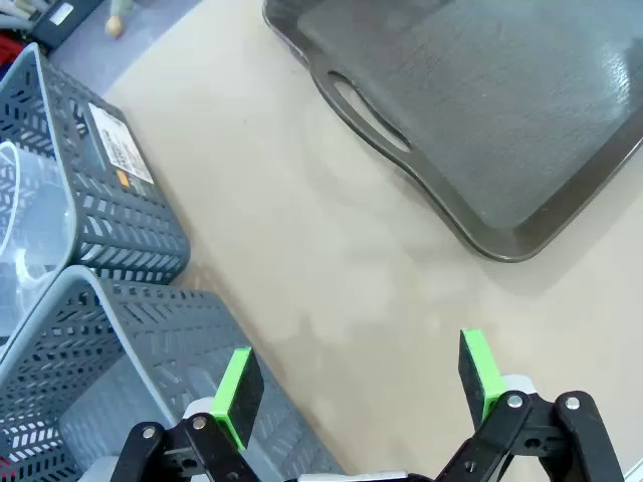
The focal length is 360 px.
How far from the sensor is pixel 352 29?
0.26 m

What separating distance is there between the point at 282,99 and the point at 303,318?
16.9cm

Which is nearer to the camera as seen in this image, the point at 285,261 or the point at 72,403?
the point at 285,261

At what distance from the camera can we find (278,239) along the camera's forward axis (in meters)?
0.26

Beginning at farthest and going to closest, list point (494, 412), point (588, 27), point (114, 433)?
point (114, 433) > point (588, 27) > point (494, 412)

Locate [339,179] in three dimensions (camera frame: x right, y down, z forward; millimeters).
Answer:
(10, -48, 256)

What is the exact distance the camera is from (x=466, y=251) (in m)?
0.23

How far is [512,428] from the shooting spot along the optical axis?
0.255ft

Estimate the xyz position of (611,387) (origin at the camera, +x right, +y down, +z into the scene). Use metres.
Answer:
(0.211, 0.103, 0.194)

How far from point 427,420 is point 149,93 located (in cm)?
37.3

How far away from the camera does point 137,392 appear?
273mm

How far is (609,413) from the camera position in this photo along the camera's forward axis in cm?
19.2

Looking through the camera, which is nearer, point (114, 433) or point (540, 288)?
point (540, 288)

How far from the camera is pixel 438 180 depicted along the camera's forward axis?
0.739 feet

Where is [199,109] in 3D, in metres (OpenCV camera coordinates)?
(-0.109, -0.120, 0.291)

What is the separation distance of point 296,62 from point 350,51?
0.148ft

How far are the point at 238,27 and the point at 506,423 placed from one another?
0.35 meters

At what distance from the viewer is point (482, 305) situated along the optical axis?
226 millimetres

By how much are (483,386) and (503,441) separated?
27 mm

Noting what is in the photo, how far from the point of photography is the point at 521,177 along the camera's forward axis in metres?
0.22

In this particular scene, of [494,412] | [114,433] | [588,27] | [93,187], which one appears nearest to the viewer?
[494,412]

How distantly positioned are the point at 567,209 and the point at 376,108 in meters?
0.15

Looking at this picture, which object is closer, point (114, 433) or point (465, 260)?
point (465, 260)
